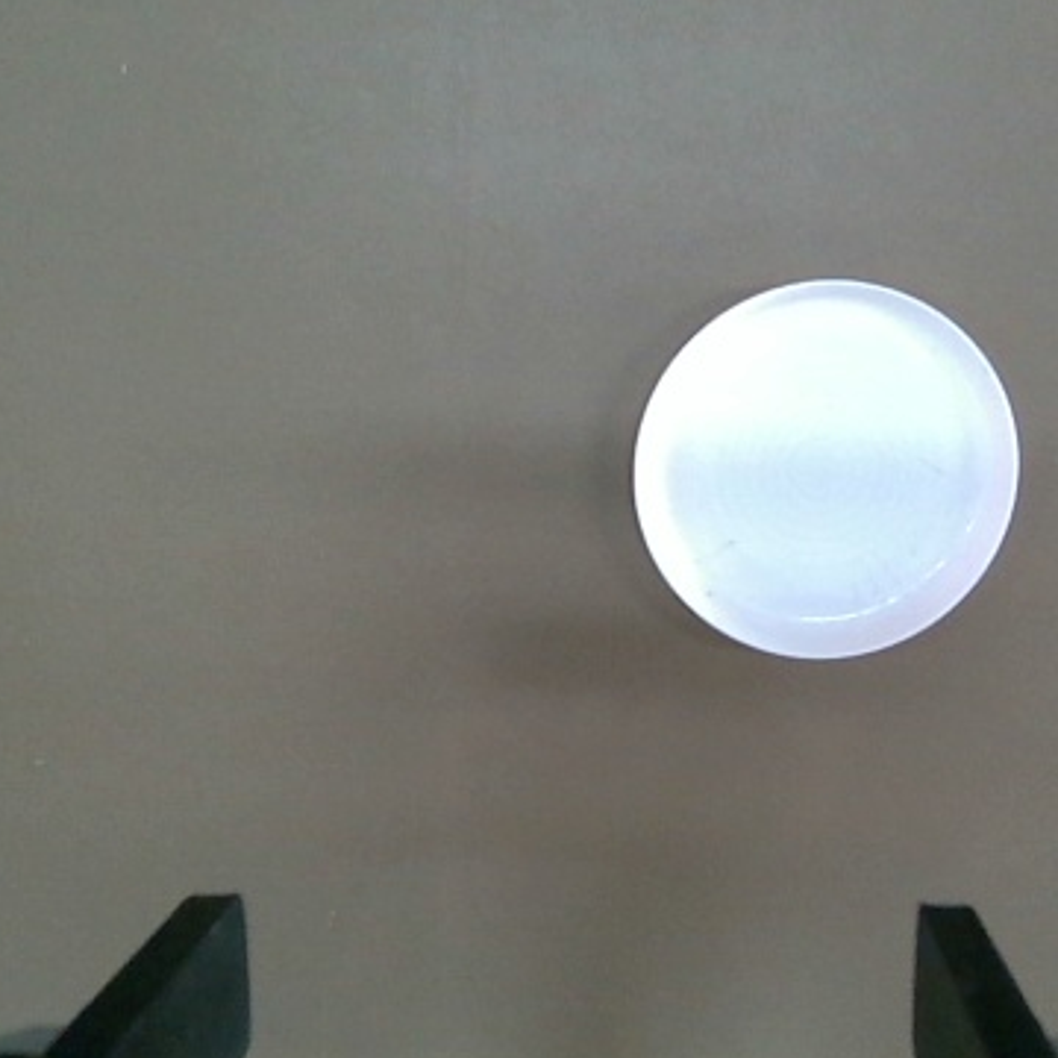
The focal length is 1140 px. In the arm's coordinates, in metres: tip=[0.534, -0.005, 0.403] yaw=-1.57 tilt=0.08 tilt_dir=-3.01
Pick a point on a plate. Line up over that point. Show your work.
Plate: pixel (824, 459)
Spot straight below the gripper: (625, 473)
Gap right in the image: about 0.098 m
Gap up in the image: about 0.005 m
Image right, in the arm's axes = (cos(yaw), sin(yaw)) = (cos(-1.57), sin(-1.57)) = (0.001, -1.000)
Image up, in the arm's axes = (-sin(yaw), cos(yaw)) = (1.000, 0.001)
Move = gap right * image right + gap up * image up = 0.098 * (0.001, -1.000) + 0.005 * (1.000, 0.001) = (0.005, -0.098) m
Target = tip + move = (0.534, -0.005) + (0.005, -0.098) = (0.539, -0.103) m
Length of the move = sqrt(0.005^2 + (-0.098)^2) = 0.098 m
Lined up already (within 0.02 m)? 0.098 >= 0.02, so no
